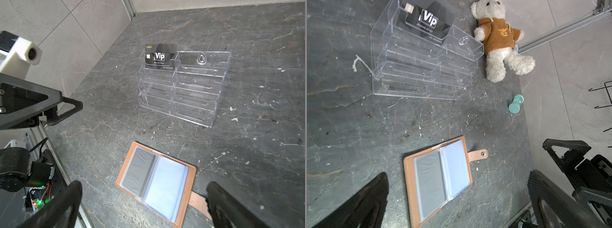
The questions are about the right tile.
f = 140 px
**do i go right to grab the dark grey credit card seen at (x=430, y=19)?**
No

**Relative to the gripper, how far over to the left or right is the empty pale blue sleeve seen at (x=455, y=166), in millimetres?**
Left 7 millimetres

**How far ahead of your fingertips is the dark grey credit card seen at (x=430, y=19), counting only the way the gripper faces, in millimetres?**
189 millimetres

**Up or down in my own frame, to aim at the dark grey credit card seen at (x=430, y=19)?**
Up

